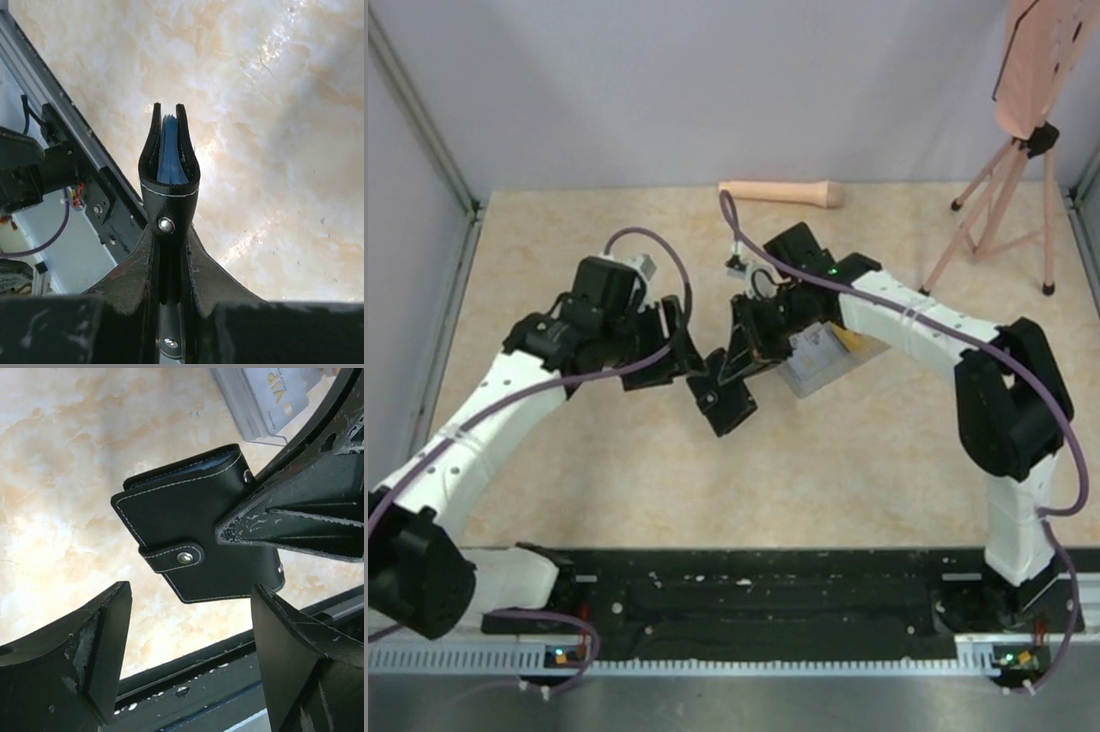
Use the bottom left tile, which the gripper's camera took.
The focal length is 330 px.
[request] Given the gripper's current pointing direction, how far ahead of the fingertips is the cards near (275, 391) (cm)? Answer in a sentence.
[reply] The along-axis distance from the fingertips to the cards near (275, 391) works out to 22.0 centimetres.
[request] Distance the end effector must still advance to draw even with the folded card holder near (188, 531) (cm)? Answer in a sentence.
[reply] In the pointing direction, the distance still to close between the jaws and the folded card holder near (188, 531) is 5.1 centimetres.
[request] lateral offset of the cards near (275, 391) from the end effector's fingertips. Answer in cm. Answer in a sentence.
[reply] The side-to-side move that centers the gripper on the cards near (275, 391) is 7.8 centimetres right.
